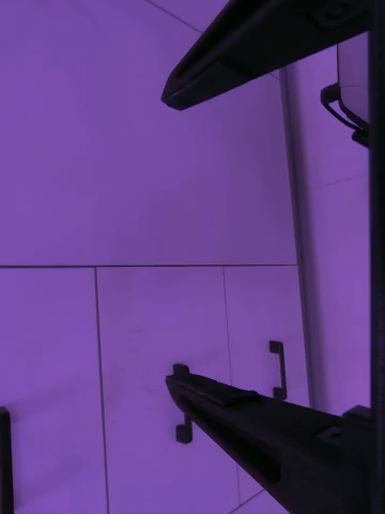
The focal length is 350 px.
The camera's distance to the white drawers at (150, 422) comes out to 0.44 meters.
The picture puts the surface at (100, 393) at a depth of 0.41 meters.
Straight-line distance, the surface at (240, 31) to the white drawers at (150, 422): 0.45 meters.
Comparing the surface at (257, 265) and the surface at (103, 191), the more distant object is the surface at (257, 265).
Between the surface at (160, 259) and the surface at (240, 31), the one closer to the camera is the surface at (240, 31).
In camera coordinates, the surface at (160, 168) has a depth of 0.51 meters.
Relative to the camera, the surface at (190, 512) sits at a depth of 0.46 meters.
